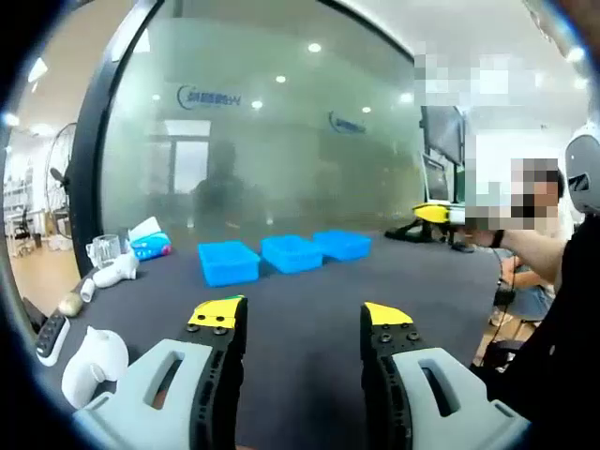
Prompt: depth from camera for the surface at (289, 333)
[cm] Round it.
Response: 25 centimeters or so.

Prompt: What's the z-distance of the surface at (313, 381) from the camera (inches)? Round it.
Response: The depth is 6 inches.

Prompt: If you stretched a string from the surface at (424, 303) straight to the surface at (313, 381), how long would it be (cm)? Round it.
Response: It comes to 25 centimeters.

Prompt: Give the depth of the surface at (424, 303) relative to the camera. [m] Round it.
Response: Estimated at 0.30 meters.

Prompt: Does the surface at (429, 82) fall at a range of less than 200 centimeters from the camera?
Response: yes

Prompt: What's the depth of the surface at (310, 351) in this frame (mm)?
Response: That's 212 millimeters.

